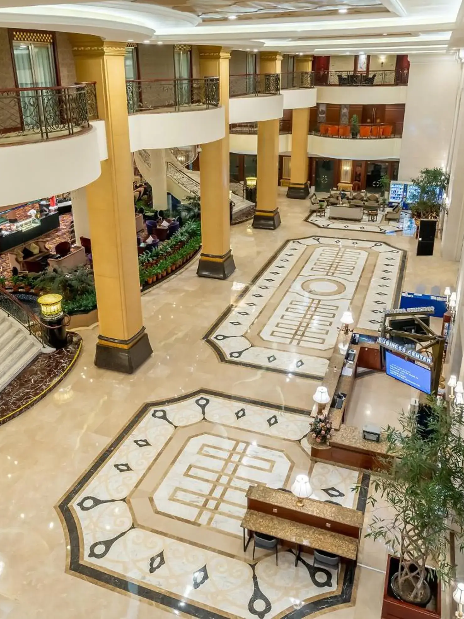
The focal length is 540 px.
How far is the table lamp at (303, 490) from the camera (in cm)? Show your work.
Edges: (295, 477), (303, 505)
True span: about 32.4 cm
Span in the image = sqrt((303 - 295)^2 + (505 - 477)^2) = 29 px
Distance = focal length * true span / span in the image = 540 * 32.4 / 29 = 603.3 cm
